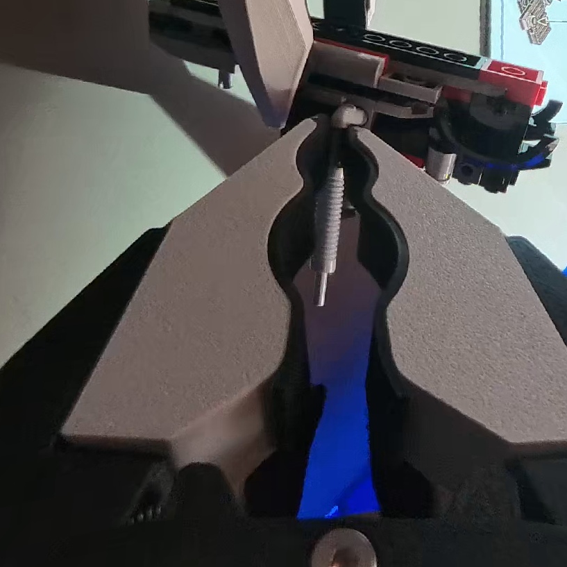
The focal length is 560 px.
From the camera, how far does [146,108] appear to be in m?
0.205

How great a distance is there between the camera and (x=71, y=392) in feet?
0.250

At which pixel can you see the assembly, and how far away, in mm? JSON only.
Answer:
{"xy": [407, 77], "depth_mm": 142}

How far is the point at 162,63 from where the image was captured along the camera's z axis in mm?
201

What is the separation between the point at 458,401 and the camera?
0.233 ft

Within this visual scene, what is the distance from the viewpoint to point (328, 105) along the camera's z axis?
14.8 cm
